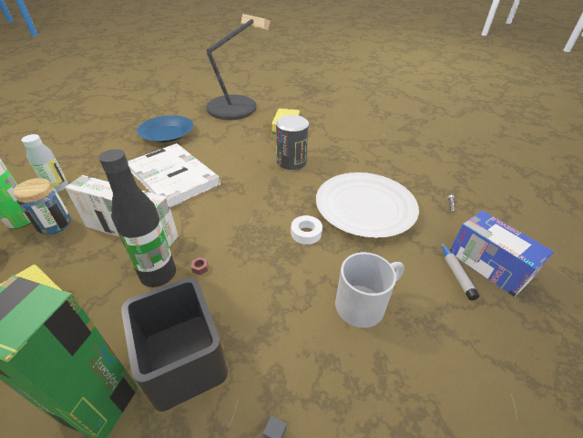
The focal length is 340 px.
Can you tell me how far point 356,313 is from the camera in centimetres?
48.5

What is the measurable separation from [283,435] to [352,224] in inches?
15.08

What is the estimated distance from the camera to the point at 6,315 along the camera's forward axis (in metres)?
0.282

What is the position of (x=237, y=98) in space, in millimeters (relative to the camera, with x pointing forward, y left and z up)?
(1078, 173, 385)

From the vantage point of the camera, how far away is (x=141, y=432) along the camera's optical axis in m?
0.400

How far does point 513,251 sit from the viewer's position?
528 millimetres

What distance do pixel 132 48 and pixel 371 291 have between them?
1.538 meters

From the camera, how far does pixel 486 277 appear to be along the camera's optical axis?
57.8cm

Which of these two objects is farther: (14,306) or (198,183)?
(198,183)

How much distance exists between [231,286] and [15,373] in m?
0.309

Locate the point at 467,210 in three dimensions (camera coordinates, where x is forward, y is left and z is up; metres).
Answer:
(0.712, -0.371, 0.018)

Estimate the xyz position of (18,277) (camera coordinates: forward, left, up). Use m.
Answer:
(0.311, 0.251, -0.054)

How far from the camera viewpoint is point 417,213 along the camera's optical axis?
2.220ft

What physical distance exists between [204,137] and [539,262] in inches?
31.26

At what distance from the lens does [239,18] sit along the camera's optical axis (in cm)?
195.4

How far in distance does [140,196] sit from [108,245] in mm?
221

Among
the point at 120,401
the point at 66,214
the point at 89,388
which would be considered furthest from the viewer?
the point at 66,214

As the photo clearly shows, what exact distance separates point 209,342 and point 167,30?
5.830 ft

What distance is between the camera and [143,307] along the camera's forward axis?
0.447m

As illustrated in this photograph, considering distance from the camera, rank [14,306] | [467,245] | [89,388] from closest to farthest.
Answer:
[14,306]
[89,388]
[467,245]

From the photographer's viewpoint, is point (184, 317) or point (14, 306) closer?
point (14, 306)

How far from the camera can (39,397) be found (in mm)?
320

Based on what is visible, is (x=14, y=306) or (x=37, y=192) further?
(x=37, y=192)
